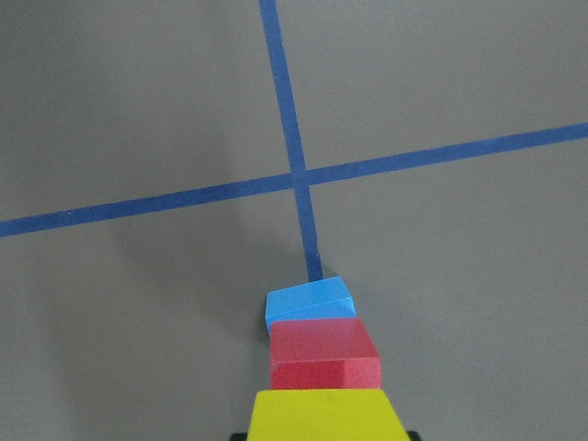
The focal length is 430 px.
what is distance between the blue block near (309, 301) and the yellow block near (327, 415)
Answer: approx. 10.5 cm
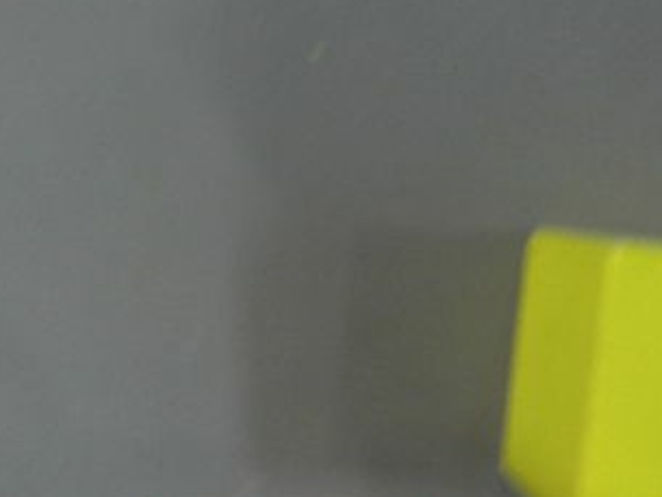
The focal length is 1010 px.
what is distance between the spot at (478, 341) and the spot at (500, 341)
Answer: approx. 0.5 cm
